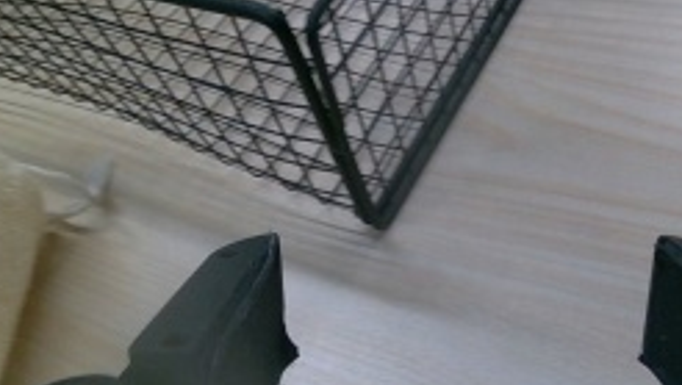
If I'm looking through this camera, how far away is pixel (62, 148), in cm? No need to be exact.
Answer: about 24 centimetres
Distance from pixel (62, 148) to pixel (572, 175), in cm? No need to be exact.
Answer: about 18 centimetres
Checking: how far is pixel (644, 178) from my camera right now, in cm? No need to be exact.
Answer: about 16 centimetres
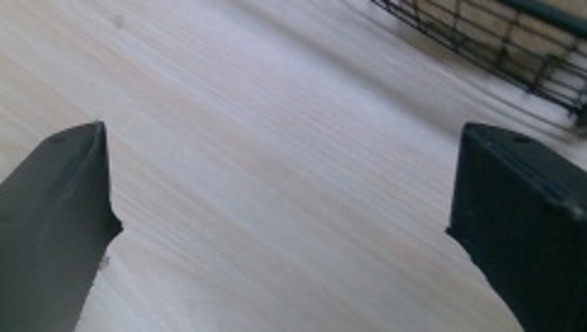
If I'm looking through this camera, how far away is pixel (331, 178), in cm? No need to be exact.
Answer: about 19 centimetres
Distance from pixel (187, 202) to pixel (10, 287), in cm? No need to be exact.
Answer: about 14 centimetres
Checking: how far is pixel (187, 202) from my camera right now, in cm? No need to be exact.
Answer: about 21 centimetres
